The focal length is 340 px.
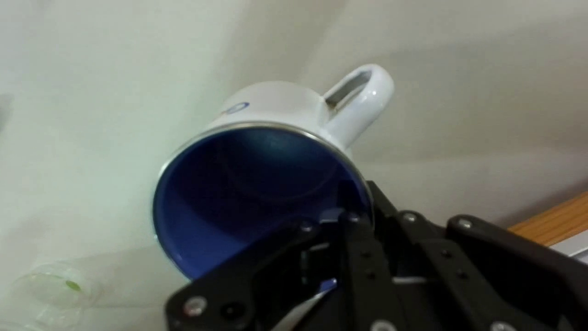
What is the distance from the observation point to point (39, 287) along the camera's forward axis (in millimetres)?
311

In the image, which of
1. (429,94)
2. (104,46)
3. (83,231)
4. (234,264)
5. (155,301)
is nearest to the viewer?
(234,264)

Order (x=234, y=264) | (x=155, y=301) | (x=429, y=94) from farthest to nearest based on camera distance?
(x=155, y=301) > (x=429, y=94) > (x=234, y=264)

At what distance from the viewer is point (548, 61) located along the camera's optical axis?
0.24 m

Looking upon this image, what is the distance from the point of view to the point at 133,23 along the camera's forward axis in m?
0.21

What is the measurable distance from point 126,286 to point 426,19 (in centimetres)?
34.0

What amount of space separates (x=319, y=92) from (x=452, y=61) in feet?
0.32

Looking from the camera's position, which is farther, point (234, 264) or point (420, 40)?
point (420, 40)

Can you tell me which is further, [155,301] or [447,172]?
[155,301]

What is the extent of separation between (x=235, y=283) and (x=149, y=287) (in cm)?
27.6

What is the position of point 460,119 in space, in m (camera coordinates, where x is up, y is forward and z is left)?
(0.037, 0.263, -0.129)

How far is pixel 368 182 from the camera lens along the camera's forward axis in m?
0.16

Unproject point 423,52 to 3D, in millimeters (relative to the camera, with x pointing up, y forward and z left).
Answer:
(80, 236, -89)

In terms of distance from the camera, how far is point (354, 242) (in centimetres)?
10.4

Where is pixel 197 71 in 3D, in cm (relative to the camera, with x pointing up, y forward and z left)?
(6.5, 23.0, 6.7)

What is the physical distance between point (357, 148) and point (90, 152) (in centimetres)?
20.4

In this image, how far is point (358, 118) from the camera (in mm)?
151

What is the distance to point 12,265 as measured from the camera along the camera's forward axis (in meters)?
0.29

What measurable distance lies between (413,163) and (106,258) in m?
0.28

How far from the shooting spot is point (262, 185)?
0.689 ft

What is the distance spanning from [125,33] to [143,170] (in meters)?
0.10

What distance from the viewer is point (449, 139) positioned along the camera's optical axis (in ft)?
0.89
